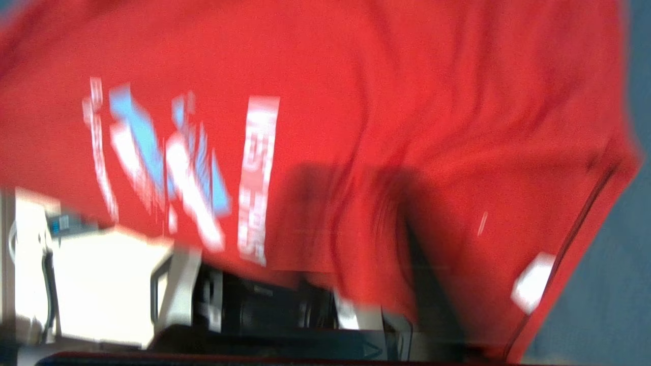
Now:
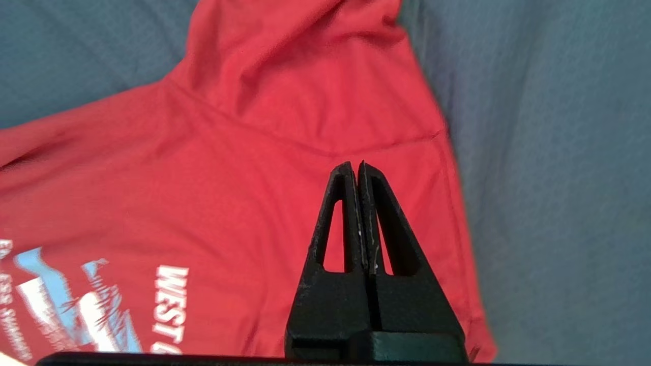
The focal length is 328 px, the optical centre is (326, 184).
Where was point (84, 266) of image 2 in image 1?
[171, 104]
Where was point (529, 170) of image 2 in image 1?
out of view
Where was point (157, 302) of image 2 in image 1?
[247, 136]
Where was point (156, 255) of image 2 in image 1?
[246, 84]
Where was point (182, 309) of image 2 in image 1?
[272, 142]
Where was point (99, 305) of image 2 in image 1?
[187, 145]
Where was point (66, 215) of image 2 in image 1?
[152, 44]
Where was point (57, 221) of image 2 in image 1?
[143, 52]
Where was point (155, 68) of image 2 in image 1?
out of view
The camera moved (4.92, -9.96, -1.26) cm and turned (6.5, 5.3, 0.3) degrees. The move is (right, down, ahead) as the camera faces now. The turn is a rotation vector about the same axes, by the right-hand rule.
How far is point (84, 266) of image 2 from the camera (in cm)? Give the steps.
In image 1: (171, 104)
Lens distortion: small
Without the rotation = (171, 104) rotated by (-6.5, -5.3, -0.3) degrees = (136, 140)
Shift in y = 140 − 266 = -126 px
Pixels from centre = 140 − 184 = -44 px
Depth = (focal length × move down − pixels from centre × move ahead) / shift = (328 × (-9.96) − (-44) × (-1.26)) / (-126) = (-3266.88 − 55.44) / (-126) = -3322.32 / (-126) = 26.4 cm
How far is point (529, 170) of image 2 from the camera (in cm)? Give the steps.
In image 1: out of view, so can't triangulate
Depth ≈ 21.1 cm
